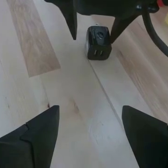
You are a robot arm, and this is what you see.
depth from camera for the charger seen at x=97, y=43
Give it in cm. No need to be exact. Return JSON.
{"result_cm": 21}
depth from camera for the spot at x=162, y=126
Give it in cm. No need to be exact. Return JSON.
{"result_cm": 7}
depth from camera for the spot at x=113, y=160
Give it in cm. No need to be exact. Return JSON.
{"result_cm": 17}
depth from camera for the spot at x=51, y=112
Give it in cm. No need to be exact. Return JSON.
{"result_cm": 9}
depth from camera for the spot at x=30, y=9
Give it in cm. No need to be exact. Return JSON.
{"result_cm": 27}
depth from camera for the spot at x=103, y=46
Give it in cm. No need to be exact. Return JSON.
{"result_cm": 20}
